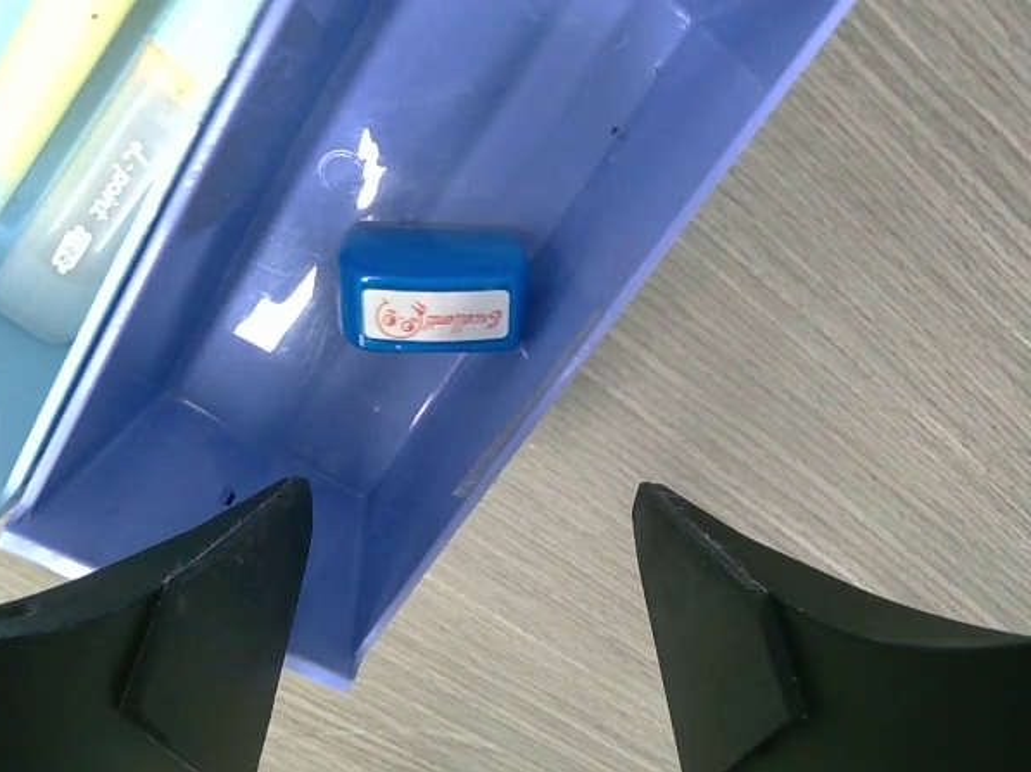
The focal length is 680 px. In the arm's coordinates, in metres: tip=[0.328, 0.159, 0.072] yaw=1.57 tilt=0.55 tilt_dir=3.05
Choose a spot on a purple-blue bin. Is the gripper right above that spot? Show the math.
Purple-blue bin: at (444, 104)
Where the gripper would land: (468, 495)
Offset right in the picture: about -0.004 m
Offset up in the picture: about 0.085 m
Picture right, in the arm's axes = (cos(yaw), sin(yaw)) = (cos(1.57), sin(1.57)) = (0.001, 1.000)
Picture up, in the arm's axes = (-sin(yaw), cos(yaw)) = (-1.000, 0.001)
Move = offset right * picture right + offset up * picture up = -0.004 * (0.001, 1.000) + 0.085 * (-1.000, 0.001) = (-0.085, -0.004) m
Goal = tip + move = (0.328, 0.159) + (-0.085, -0.004) = (0.243, 0.155) m
Length of the move = sqrt((-0.085)^2 + (-0.004)^2) = 0.085 m
Lined up (within 0.02 m)? 0.085 >= 0.02, so no
